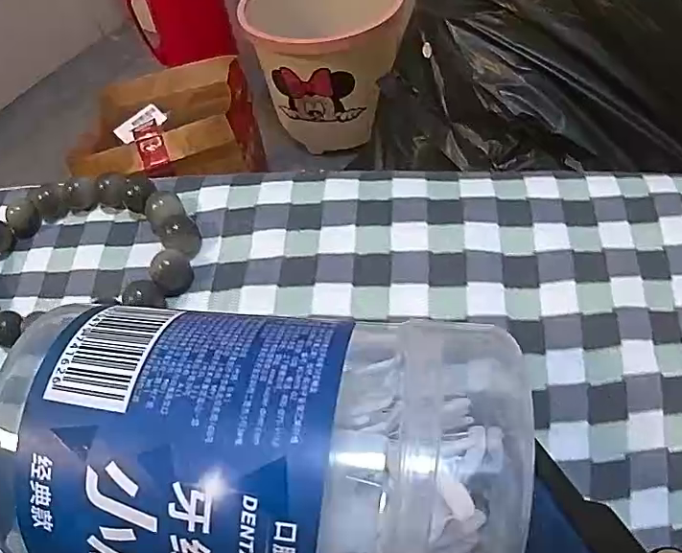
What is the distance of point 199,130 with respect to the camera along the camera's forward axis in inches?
23.78

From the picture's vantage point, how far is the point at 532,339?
0.472 feet

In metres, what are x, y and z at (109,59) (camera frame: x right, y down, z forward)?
(-0.484, -0.467, 1.139)

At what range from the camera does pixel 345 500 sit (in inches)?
3.14

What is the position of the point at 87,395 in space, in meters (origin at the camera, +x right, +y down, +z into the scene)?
(-0.040, 0.019, 0.088)

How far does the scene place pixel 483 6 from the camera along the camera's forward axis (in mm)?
562

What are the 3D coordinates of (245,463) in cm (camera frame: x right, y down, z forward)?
(-1.3, 2.7, 8.2)

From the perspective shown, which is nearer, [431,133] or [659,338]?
[659,338]

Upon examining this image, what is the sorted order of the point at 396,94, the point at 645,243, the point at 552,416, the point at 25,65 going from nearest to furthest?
the point at 552,416 → the point at 645,243 → the point at 396,94 → the point at 25,65

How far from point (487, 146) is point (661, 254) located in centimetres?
46.4

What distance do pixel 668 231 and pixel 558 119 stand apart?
43.7cm

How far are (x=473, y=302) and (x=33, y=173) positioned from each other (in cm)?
102.0

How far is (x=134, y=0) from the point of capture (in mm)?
792

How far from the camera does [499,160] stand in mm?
587

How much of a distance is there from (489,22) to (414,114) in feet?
0.455

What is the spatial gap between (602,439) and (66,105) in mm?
1180

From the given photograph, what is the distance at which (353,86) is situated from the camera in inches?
30.42

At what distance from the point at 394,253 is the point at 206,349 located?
78 mm

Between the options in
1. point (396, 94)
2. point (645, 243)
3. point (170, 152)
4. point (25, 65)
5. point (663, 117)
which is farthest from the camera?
point (25, 65)

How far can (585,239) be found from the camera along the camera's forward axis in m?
0.157

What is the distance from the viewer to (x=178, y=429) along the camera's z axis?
0.085 metres

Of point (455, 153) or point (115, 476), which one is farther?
point (455, 153)

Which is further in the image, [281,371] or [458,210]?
[458,210]
